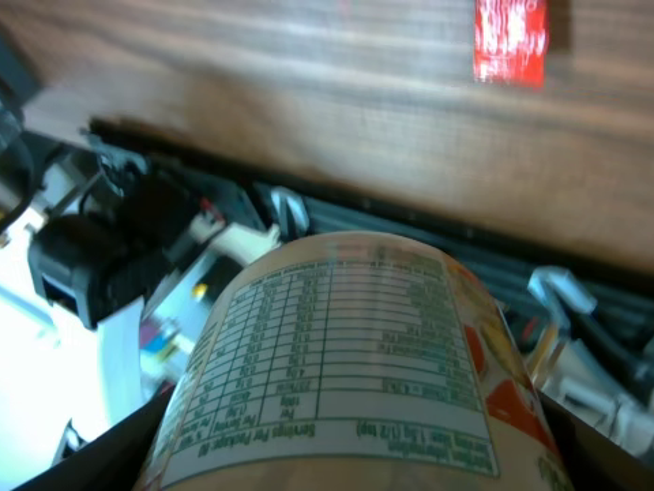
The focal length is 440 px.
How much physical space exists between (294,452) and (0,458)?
339.8 centimetres

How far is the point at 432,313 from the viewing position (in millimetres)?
74

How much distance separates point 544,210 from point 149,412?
232 millimetres

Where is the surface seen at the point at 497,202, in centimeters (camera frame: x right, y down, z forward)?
(10.3, -2.6, 26.0)

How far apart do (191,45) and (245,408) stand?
0.294 m

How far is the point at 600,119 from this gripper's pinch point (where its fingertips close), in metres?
0.171

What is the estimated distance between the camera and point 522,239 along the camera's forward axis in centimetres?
27.5

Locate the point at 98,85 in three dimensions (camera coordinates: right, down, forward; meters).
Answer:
(-0.208, -0.146, 0.414)

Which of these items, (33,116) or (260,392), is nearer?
(260,392)

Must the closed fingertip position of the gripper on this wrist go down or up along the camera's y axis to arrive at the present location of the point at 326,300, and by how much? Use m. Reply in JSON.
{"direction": "up", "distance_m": 0.025}

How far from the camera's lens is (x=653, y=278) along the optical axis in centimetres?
24.1

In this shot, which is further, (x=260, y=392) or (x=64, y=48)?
(x=64, y=48)

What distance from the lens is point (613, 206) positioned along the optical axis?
0.217 metres

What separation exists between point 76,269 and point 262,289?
30.5cm

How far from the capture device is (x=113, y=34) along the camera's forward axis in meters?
0.337

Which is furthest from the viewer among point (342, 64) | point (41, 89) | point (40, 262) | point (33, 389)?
point (33, 389)

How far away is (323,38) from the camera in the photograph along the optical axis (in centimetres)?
23.5

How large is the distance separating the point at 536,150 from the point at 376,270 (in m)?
0.174

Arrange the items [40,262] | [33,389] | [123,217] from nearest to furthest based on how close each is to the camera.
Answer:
[40,262] < [123,217] < [33,389]

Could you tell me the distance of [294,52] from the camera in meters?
0.253

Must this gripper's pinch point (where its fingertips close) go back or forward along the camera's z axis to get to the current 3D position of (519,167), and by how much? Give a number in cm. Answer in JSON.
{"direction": "forward", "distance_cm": 13.6}

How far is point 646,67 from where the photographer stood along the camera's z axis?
160 millimetres

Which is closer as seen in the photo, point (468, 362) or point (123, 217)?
point (468, 362)

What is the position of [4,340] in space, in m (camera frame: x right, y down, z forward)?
(-1.868, 0.551, 2.672)

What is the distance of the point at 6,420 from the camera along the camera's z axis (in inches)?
104.76

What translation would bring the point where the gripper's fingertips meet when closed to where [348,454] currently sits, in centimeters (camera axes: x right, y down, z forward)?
(-0.3, -0.9, -4.1)

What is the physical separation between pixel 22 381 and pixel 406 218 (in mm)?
3126
